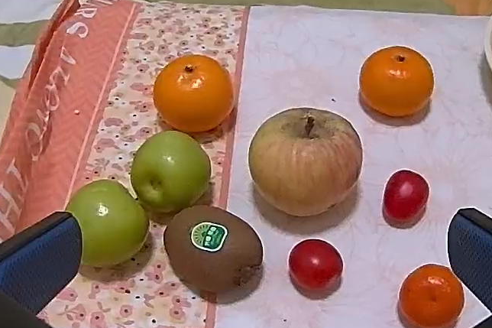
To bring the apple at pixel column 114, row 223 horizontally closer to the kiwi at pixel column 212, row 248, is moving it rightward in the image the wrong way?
no

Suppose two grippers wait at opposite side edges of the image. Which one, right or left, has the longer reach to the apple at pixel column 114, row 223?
right

